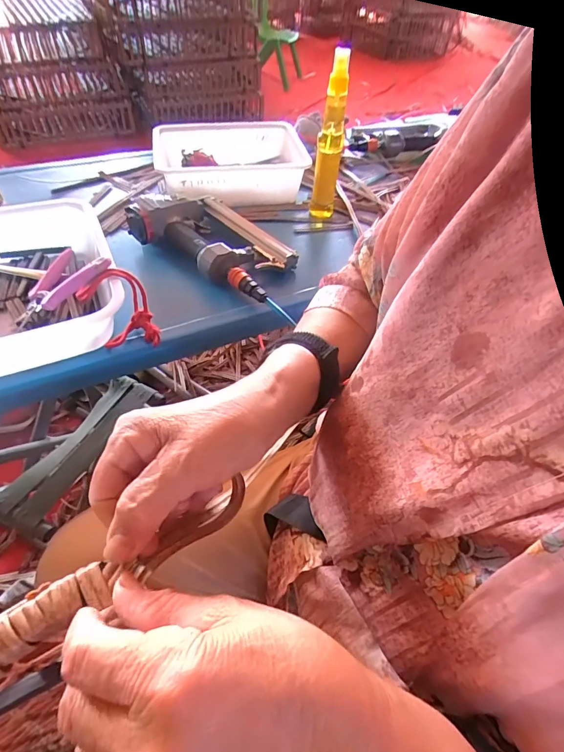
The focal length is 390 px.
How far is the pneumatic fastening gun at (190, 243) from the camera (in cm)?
59.1
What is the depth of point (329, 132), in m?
0.635
